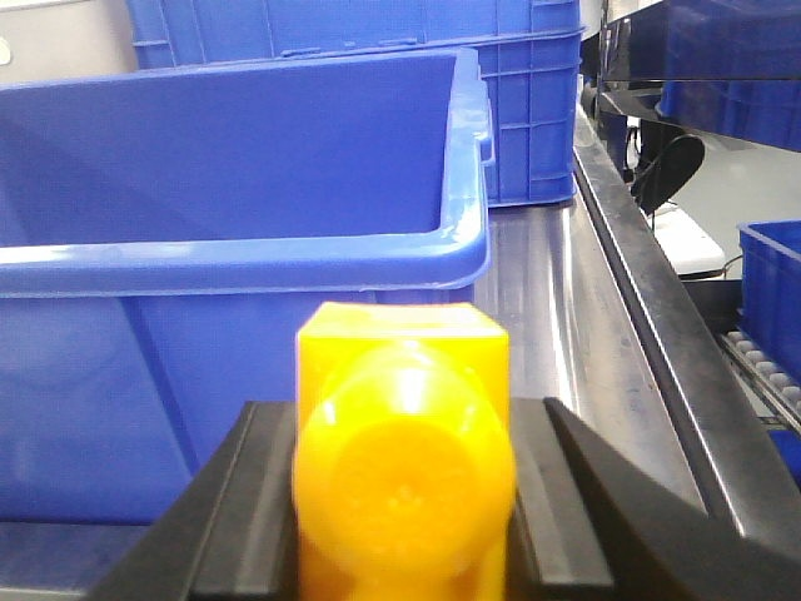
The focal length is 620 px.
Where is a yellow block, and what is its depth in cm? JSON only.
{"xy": [404, 475], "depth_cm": 7.4}
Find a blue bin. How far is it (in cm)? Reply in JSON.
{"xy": [188, 207], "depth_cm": 59.0}
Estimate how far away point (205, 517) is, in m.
0.080
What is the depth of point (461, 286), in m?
0.220
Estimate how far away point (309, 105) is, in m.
0.533
